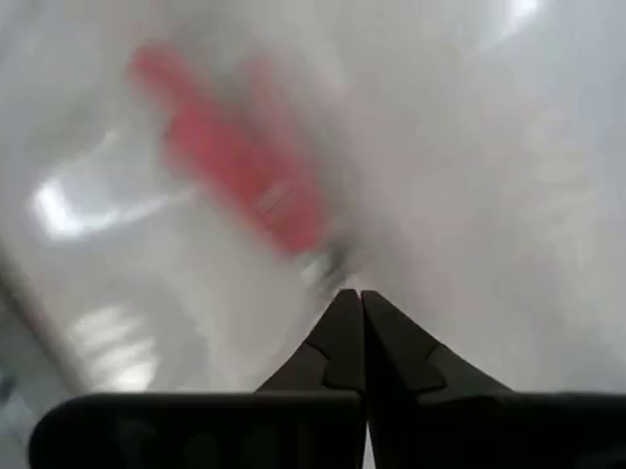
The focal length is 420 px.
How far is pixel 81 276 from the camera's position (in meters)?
0.292

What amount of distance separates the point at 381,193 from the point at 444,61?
7.1cm

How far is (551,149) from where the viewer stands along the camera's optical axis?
199 millimetres

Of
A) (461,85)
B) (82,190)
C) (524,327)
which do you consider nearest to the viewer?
(461,85)

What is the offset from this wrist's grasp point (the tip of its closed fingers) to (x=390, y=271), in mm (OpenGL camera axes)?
(31, -2, -129)

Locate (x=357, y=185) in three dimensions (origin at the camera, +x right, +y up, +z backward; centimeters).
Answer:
(2.5, 2.6, -22.7)

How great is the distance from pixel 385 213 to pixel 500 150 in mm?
65

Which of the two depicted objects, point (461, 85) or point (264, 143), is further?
point (264, 143)

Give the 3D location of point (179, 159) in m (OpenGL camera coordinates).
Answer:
(-0.078, 0.044, -0.246)

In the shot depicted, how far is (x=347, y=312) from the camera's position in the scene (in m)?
0.088

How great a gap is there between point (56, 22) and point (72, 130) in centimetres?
6.0

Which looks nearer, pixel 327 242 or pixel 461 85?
pixel 461 85

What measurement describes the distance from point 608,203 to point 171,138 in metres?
0.234

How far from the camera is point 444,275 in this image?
231 mm

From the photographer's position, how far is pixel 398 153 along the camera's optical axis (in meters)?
0.216

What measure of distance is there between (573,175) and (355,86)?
0.378 ft

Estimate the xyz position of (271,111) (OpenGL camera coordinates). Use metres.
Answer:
(-0.022, 0.066, -0.225)

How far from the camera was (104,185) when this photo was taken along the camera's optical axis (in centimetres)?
26.4

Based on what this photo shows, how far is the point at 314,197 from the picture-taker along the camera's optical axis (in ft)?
0.769

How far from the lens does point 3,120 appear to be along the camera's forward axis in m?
0.266

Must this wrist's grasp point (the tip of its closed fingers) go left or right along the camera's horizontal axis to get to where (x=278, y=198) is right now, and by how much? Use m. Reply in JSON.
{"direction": "left", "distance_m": 0.032}

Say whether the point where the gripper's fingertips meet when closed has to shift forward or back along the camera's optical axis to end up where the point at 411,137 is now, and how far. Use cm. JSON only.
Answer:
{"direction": "forward", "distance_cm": 10.4}

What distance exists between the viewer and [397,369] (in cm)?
6.6

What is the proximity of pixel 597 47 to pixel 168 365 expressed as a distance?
31.1cm

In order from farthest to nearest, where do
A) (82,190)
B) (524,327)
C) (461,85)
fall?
(82,190) > (524,327) > (461,85)

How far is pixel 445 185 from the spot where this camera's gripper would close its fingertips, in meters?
0.129

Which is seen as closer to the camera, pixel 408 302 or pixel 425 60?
pixel 425 60
